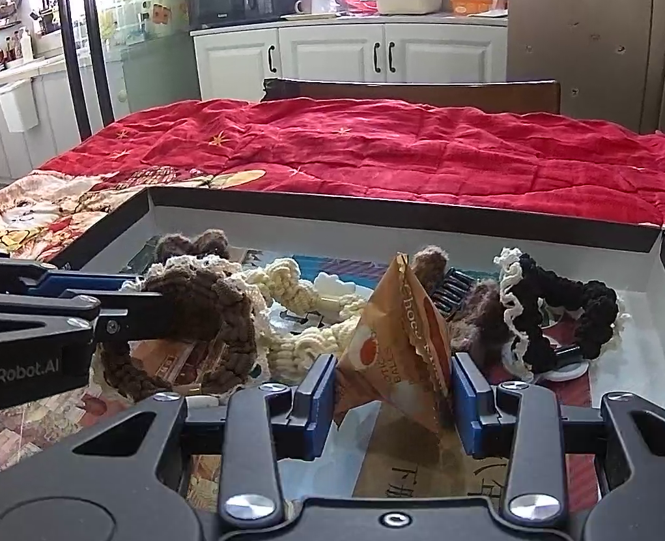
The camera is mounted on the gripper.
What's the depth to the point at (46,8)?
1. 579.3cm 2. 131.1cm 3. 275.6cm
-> 3.
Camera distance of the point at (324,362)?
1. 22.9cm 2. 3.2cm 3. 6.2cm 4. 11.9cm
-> 4.
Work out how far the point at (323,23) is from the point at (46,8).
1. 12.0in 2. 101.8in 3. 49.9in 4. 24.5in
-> 2.
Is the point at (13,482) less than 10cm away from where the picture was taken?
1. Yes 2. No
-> 1.
